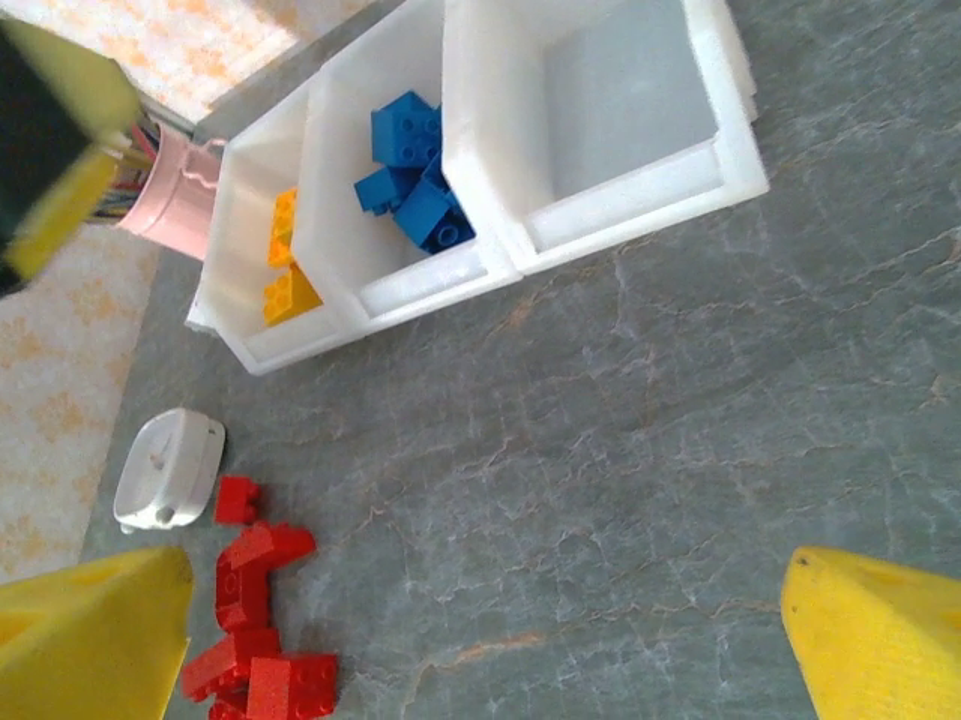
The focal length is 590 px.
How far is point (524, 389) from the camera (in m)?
0.316
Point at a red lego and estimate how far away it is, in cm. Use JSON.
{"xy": [292, 686], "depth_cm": 32.0}
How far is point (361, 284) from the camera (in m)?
0.361
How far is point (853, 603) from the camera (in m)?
0.077
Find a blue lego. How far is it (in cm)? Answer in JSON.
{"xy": [382, 191], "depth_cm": 36.6}
